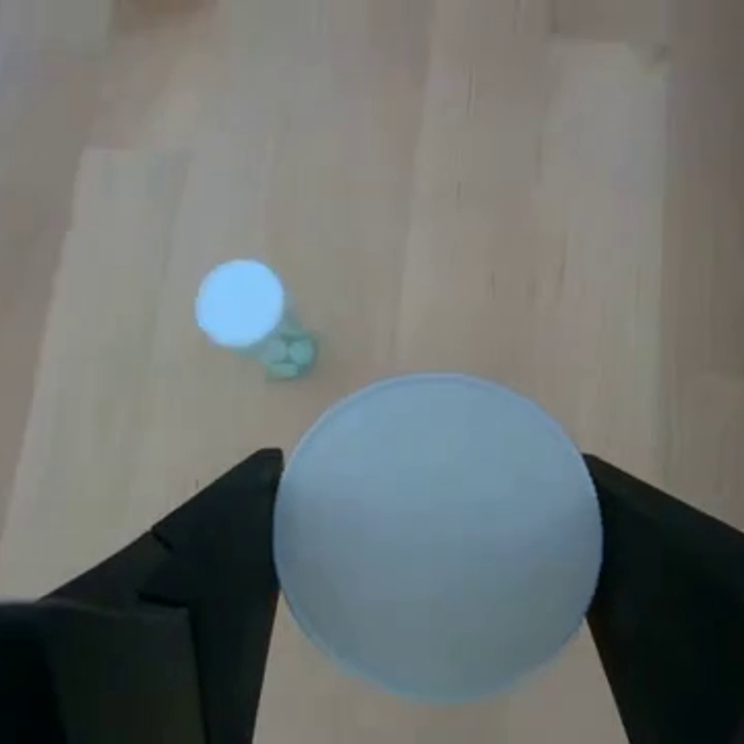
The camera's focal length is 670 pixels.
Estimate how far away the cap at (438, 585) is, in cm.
9.3
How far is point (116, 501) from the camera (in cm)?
25.1
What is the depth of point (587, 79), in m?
0.263
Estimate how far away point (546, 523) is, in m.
0.091
